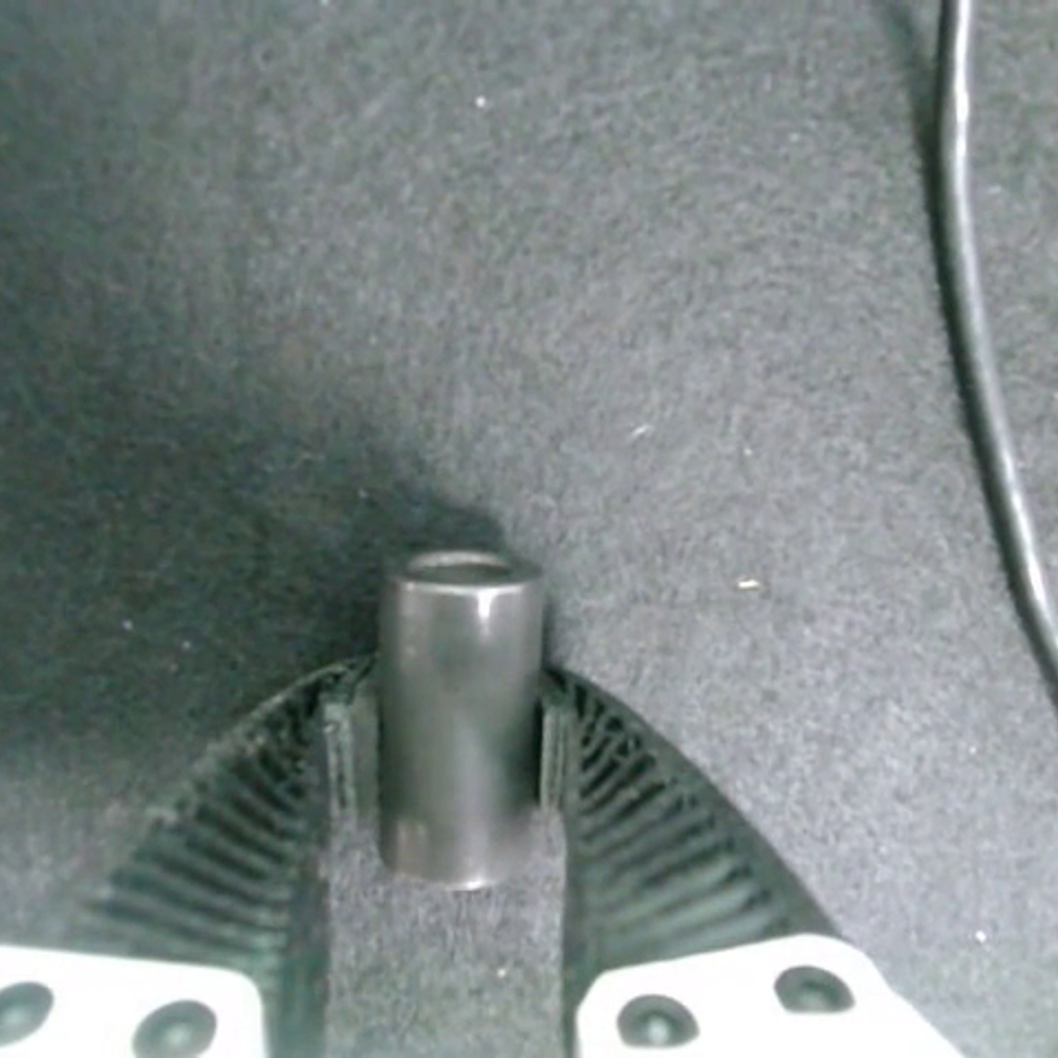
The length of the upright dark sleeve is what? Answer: roughly 1.5 inches
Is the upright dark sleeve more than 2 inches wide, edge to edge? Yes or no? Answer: no
